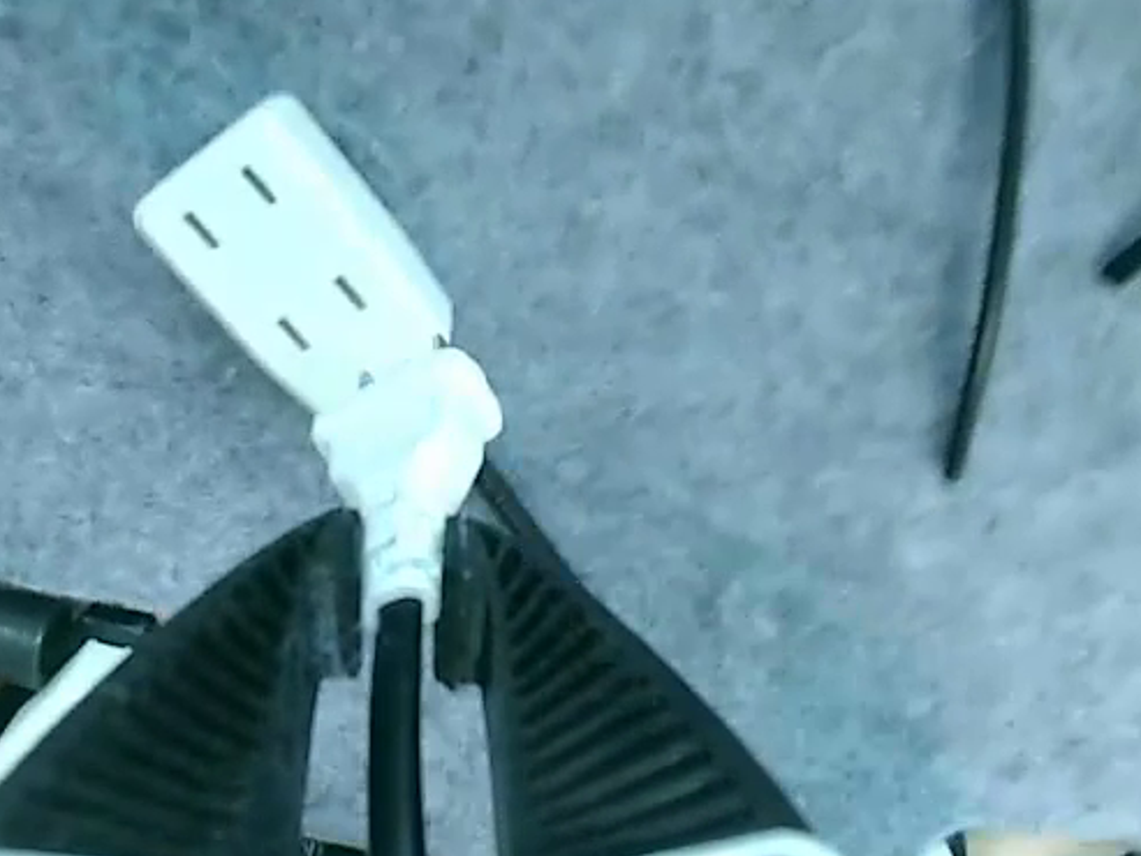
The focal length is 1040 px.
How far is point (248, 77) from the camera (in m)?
0.170
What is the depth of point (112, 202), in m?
0.180
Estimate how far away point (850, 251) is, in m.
0.173
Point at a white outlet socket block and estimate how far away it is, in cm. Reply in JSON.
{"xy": [267, 220], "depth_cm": 16.0}
